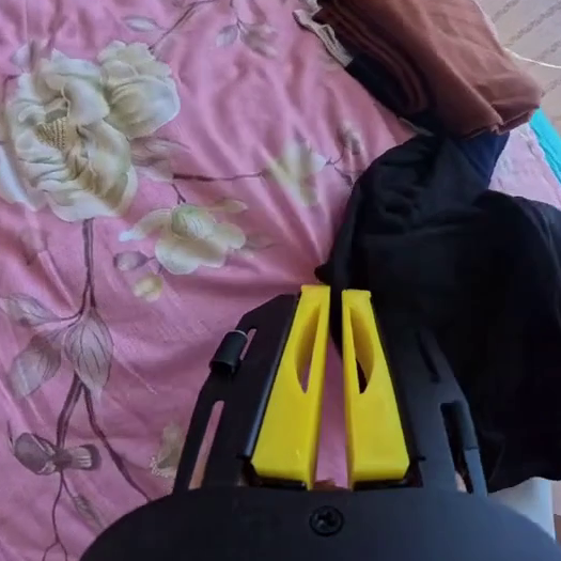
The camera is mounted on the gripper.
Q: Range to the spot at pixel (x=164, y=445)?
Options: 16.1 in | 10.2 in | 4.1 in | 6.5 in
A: 6.5 in
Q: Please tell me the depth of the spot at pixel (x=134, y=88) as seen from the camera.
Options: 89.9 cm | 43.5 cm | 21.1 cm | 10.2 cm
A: 21.1 cm
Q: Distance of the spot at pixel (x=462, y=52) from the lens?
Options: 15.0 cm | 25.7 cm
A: 25.7 cm
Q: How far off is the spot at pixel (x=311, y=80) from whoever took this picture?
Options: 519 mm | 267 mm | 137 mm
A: 267 mm
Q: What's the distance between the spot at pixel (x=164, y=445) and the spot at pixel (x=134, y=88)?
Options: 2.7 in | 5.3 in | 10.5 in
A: 10.5 in
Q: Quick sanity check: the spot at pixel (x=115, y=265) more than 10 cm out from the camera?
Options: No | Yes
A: Yes
